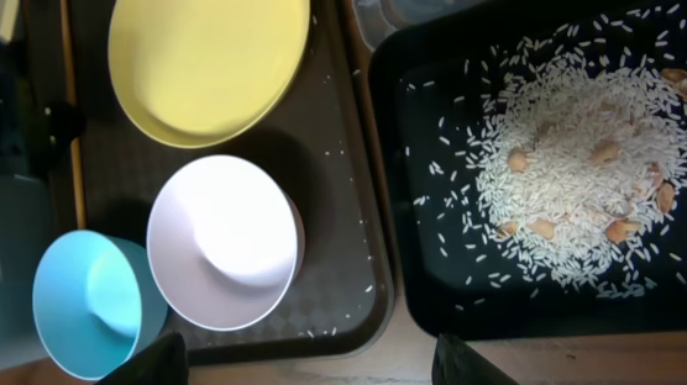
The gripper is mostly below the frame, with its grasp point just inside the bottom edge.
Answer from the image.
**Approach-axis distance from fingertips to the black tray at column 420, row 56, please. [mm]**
~208 millimeters

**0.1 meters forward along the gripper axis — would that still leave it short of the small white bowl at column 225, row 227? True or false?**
true

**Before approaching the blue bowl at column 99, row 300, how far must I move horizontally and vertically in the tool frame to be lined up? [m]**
left by 0.191 meters and down by 0.148 meters

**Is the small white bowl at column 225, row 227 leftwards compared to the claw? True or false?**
true

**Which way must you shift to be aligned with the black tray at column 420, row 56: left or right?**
right

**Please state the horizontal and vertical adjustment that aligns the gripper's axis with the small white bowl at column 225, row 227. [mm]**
left by 64 millimeters and down by 65 millimeters

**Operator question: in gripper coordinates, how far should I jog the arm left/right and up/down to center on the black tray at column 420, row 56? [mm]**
right by 73 millimeters and up by 61 millimeters

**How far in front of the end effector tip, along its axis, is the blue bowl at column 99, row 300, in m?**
~0.230 meters

